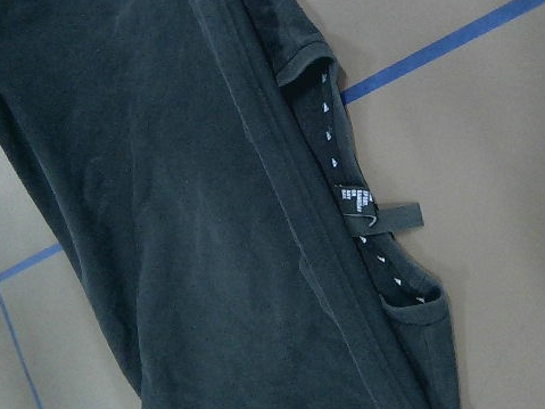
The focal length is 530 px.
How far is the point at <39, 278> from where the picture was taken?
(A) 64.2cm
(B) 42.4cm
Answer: A
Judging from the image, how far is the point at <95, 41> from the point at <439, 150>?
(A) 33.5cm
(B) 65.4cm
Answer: A
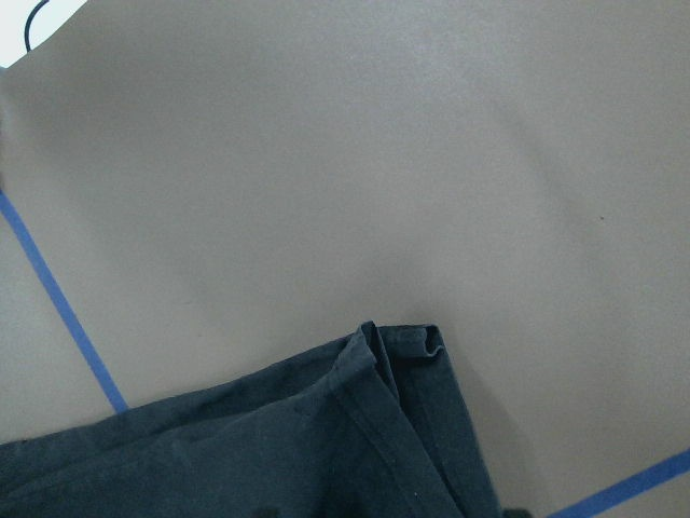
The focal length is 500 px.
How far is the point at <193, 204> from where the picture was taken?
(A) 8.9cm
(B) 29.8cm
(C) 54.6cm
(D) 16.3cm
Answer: B
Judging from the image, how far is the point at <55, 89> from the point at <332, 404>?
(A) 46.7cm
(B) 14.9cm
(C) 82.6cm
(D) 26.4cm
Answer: D
